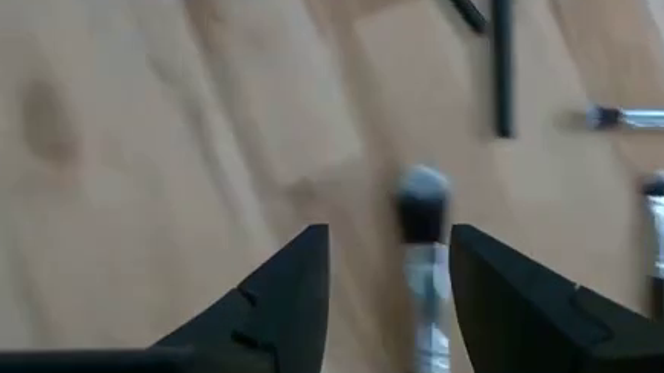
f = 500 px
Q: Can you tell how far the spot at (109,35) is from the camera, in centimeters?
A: ~18.8 centimeters.
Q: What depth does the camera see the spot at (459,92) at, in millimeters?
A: ~184 millimeters.
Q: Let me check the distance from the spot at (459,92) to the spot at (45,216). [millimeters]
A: ~162 millimeters.
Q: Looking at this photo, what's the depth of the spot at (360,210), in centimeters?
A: ~18.4 centimeters.
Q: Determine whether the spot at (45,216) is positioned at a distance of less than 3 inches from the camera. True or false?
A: False.
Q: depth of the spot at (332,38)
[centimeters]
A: ~18.6 centimeters.
